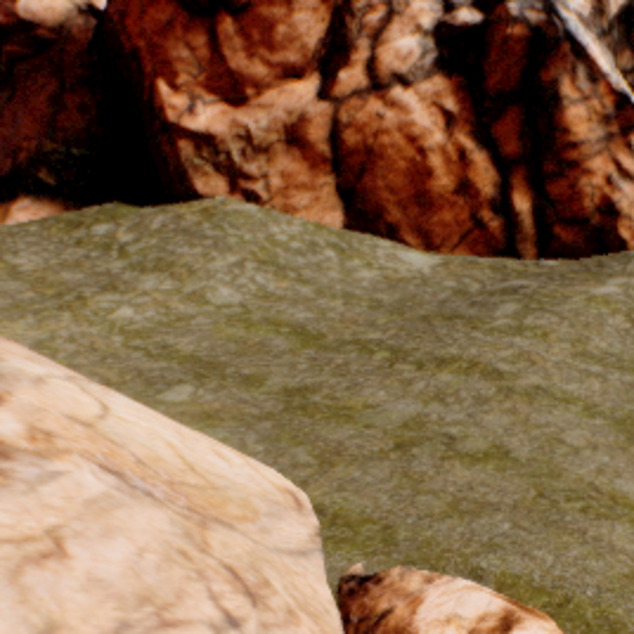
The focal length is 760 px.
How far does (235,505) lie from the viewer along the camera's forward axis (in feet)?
32.6

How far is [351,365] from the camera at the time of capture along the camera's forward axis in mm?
17712

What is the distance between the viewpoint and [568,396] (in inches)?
593

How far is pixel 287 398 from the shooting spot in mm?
16012

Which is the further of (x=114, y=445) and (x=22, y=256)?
(x=22, y=256)

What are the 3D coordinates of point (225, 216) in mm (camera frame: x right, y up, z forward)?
(-2837, 3136, 28752)

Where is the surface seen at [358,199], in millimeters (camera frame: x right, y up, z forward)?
(1748, 4016, 29520)

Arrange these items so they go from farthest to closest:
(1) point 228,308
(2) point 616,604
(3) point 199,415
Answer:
(1) point 228,308
(3) point 199,415
(2) point 616,604

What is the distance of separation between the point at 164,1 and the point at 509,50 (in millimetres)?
13051

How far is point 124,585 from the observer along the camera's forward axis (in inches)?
271

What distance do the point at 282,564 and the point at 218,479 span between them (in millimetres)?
1741

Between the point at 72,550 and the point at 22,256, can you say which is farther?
the point at 22,256

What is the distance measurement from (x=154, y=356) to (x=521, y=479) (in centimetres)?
1040

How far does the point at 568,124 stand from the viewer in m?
27.6

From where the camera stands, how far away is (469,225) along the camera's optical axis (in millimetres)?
28750

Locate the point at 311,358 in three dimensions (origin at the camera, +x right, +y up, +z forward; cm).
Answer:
(-5, -108, 1857)

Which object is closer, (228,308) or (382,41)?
(228,308)

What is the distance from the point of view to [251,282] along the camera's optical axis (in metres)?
24.9

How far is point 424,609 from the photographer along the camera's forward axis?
7.82 meters

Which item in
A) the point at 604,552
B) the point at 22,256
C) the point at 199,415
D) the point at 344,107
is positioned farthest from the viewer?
the point at 344,107

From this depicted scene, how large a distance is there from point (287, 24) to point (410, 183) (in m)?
7.39

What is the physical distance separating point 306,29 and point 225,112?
418 cm

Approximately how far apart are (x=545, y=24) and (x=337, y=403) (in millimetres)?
18446
